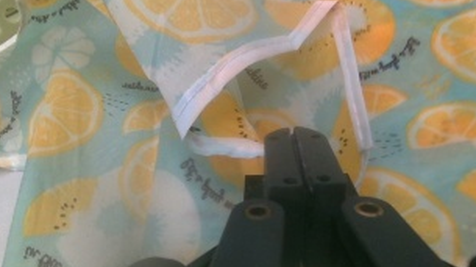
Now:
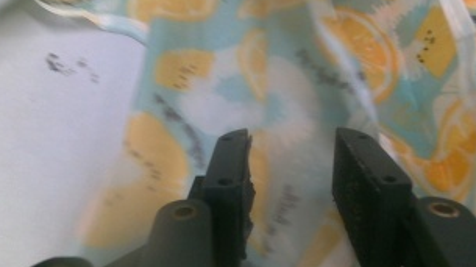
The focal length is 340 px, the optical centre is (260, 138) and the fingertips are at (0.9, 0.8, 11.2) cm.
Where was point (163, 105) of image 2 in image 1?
[38, 256]
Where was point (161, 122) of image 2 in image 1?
out of view
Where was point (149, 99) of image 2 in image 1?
[19, 256]
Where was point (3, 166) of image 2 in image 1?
out of view
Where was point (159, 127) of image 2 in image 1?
out of view
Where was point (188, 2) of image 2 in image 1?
[67, 128]
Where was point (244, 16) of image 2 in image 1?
[128, 131]
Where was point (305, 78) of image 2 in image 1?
[188, 193]
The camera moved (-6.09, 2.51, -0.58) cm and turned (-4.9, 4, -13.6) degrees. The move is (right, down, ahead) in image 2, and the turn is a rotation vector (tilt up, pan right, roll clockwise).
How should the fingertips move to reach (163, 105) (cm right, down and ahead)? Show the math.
Match in image 1: (38, 256)
Lens distortion: small
Corrected for the turn = (38, 256) rotated by (4.9, -4, 13.6) degrees = (-12, 170)
Parallax in x = -12 − 163 = -175 px
Pixels from centre = -12 − 260 = -272 px
Depth = (focal length × move right − pixels from centre × move ahead) ÷ parallax = (340 × (-6.09) − (-272) × (-0.58)) ÷ (-175) = (-2070.6 − 157.76) ÷ (-175) = -2228.36 ÷ (-175) = 12.7 cm
Right of the camera = (x − centre x) × depth ÷ focal length = (163 − 260) × 12.7 ÷ 340 = -3.6 cm
Down from the camera = (y − centre y) × depth ÷ focal length = (105 − 138) × 12.7 ÷ 340 = -1.2 cm
From the fingertips = (right, down, depth) − fingertips = (-3.6, -1.2, 12.7) − (0.9, 0.8, 11.2) = (-4.5, -2.0, 1.5) cm
If I closed now, would that point be between the fingertips? no
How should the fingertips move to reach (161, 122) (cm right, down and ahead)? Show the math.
Match in image 1: out of view, so can't triangulate
Estimated depth ≈ 13.0 cm
Right of the camera = (x − centre x) × depth ÷ focal length = (161 − 260) × 13.0 ÷ 340 = -3.8 cm
Down from the camera = (y − centre y) × depth ÷ focal length = (122 − 138) × 13.0 ÷ 340 = -0.6 cm
From the fingertips = (right, down, depth) − fingertips = (-3.8, -0.6, 13.0) − (0.9, 0.8, 11.2) = (-4.7, -1.4, 1.8) cm
If I closed now, would that point be between the fingertips? no
